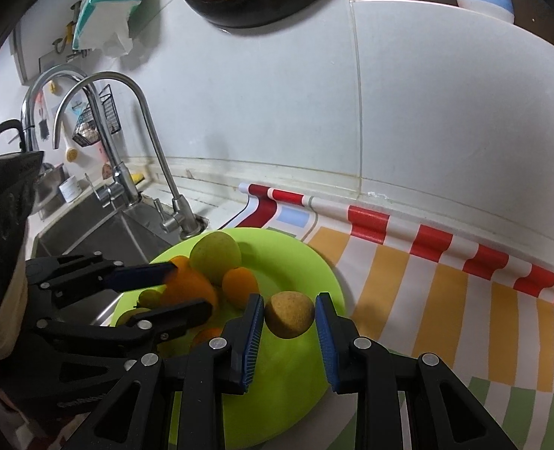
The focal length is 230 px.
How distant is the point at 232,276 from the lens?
0.592ft

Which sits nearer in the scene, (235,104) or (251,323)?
(251,323)

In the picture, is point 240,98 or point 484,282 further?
point 240,98

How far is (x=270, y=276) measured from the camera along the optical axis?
214mm

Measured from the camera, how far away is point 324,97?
201 millimetres

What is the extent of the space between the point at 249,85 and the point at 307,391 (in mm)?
301

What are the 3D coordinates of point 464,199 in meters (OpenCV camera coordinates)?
(0.177, -0.028, 0.166)

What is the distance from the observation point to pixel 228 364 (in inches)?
2.74

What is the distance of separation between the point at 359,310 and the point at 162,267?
16.1 centimetres

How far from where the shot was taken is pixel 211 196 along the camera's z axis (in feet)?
1.253

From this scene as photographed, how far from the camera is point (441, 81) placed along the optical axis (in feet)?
0.408

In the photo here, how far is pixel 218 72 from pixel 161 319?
289 millimetres

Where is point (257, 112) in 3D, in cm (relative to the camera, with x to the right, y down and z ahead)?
(-2.5, -13.7, 25.8)

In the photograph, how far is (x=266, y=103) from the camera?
0.242 m

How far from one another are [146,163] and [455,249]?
25.77 inches

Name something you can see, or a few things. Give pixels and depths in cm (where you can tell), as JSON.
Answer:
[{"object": "curved faucet", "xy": [150, 128], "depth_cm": 23.7}, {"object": "lime-green plate", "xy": [286, 256], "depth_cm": 22.0}, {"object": "large orange", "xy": [190, 288], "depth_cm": 17.1}, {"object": "small brownish-yellow round fruit", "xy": [289, 315], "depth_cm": 11.4}, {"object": "dark pan", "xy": [248, 1]}, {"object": "striped mat", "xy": [436, 279], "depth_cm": 18.0}]

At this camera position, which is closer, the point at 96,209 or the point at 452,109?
the point at 452,109

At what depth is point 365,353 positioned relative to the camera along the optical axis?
6.7cm
